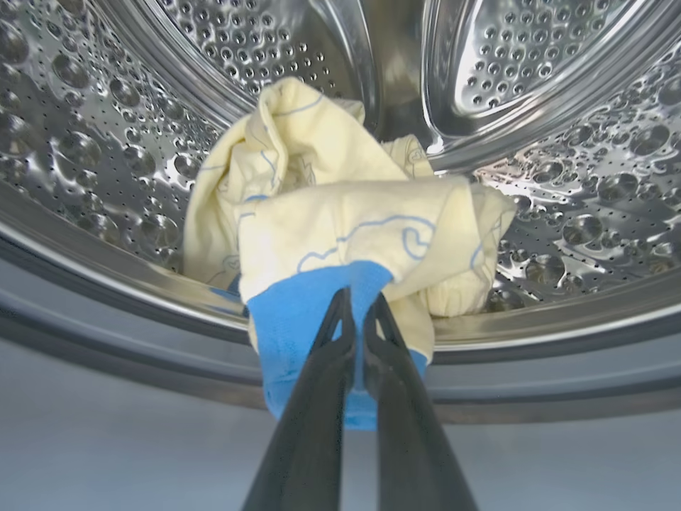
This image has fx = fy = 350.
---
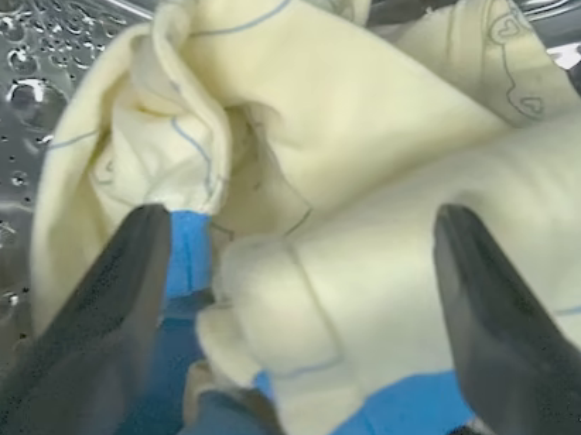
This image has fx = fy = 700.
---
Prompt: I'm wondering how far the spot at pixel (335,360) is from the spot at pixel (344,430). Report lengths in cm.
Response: 2.1 cm

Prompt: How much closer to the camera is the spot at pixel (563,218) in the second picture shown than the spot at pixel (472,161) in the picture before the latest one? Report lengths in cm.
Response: 25.5 cm

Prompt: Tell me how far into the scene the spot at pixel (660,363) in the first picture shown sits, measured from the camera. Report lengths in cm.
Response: 11.5 cm

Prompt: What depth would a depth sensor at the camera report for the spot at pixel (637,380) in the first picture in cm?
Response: 11.7 cm

